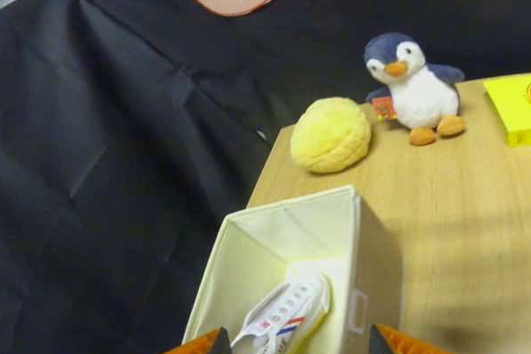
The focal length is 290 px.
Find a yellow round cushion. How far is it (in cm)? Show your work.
Location: (329, 134)
Endpoints: (290, 135), (372, 135)
Span in the image = 372 - 290 = 82 px
Actual span ≈ 14.8 cm
Distance from the camera = focal length × actual span / span in the image = 290 × 14.8 / 82 = 52.3 cm
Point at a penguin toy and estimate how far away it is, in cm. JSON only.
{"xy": [414, 91], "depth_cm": 40.9}
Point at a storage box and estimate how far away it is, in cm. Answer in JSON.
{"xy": [368, 273], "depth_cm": 24.8}
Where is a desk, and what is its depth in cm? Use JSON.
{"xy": [497, 238], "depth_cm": 30.2}
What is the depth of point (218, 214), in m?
1.034
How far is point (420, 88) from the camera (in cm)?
40.2
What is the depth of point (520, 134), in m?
0.323
